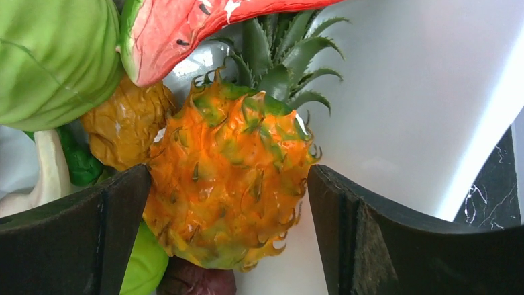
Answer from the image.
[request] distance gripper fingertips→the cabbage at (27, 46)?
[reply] approx 9.6 centimetres
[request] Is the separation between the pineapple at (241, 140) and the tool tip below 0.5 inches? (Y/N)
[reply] N
